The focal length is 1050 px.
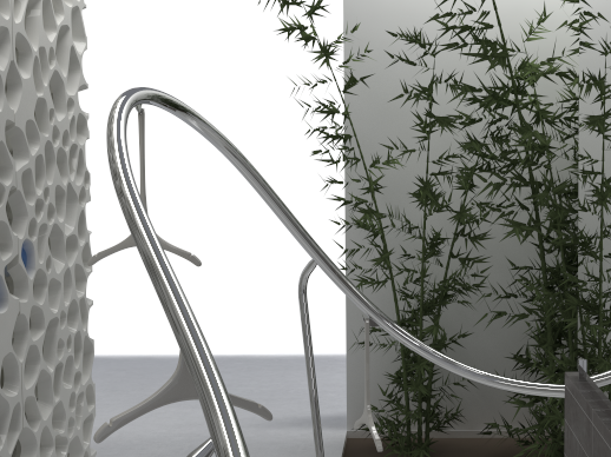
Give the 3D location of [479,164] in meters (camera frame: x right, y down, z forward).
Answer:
(1.09, -0.40, 6.48)

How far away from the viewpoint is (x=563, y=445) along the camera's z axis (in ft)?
19.1

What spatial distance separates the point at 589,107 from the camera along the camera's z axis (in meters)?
3.59

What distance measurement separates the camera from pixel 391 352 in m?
6.93

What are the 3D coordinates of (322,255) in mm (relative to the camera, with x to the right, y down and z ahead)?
(78, 118, 4666)

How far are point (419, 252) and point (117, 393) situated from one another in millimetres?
2843

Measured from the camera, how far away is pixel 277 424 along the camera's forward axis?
23.6ft

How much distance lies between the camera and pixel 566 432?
3.89 m

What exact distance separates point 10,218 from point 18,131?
412 millimetres

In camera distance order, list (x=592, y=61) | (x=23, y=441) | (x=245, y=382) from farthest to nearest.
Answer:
(x=245, y=382), (x=23, y=441), (x=592, y=61)

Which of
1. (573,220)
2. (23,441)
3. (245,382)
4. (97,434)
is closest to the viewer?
(97,434)

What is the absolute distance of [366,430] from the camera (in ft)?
22.1

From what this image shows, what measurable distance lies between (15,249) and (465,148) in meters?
2.74

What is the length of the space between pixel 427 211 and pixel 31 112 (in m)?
3.06

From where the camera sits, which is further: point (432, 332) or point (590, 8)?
point (432, 332)

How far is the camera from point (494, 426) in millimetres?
6343

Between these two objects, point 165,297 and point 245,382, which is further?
point 245,382

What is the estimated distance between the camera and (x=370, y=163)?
270 inches

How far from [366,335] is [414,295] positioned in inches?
70.3

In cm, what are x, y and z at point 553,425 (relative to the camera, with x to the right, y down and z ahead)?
(139, 111, 578)

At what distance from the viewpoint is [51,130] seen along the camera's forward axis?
4.76 meters

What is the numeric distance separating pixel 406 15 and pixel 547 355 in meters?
2.36

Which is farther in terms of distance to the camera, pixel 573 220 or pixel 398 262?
pixel 398 262
